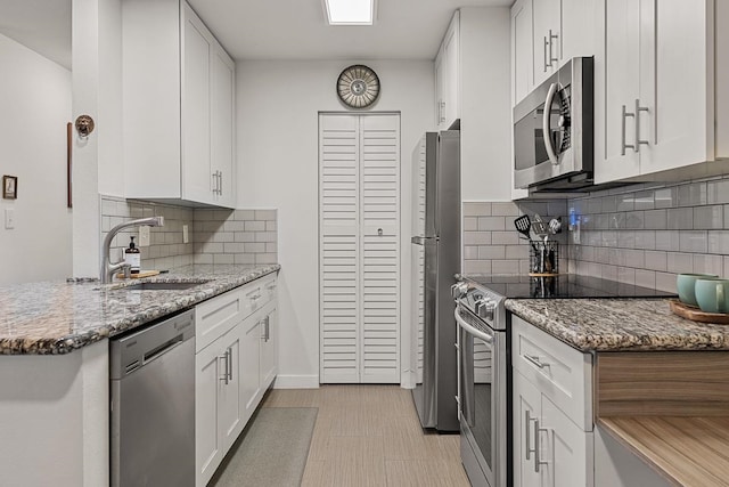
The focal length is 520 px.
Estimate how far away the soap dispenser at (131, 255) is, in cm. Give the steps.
Endpoints: (132, 236), (132, 274)
Physical size ≈ 19.3 cm
Apparent size = 274 − 236 = 38 px
Distance from the camera = focal length × physical size / apparent size = 520 × 19.3 / 38 = 264.1 cm
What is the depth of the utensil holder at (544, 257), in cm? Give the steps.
Endpoints: (544, 240), (544, 275)
Physical size ≈ 18.9 cm
Apparent size = 275 − 240 = 35 px
Distance from the camera = focal length × physical size / apparent size = 520 × 18.9 / 35 = 280.8 cm
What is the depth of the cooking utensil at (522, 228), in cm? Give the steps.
Endpoints: (525, 214), (525, 238)
Physical size ≈ 14.3 cm
Apparent size = 238 − 214 = 24 px
Distance from the camera = focal length × physical size / apparent size = 520 × 14.3 / 24 = 309.8 cm
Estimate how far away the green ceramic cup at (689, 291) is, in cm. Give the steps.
Endpoints: (675, 278), (717, 278)
Physical size ≈ 11.7 cm
Apparent size = 717 − 675 = 42 px
Distance from the camera = focal length × physical size / apparent size = 520 × 11.7 / 42 = 144.9 cm
